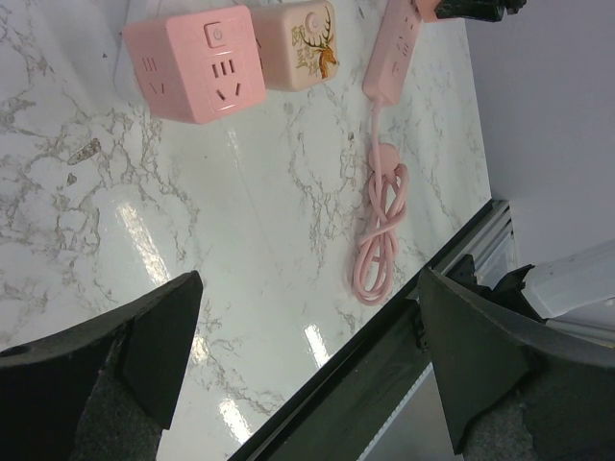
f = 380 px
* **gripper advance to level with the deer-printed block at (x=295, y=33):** 193 mm
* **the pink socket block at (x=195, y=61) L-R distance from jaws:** left: 66 mm
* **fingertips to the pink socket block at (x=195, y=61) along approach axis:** 132 mm
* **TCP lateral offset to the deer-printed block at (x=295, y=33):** left: 10 mm
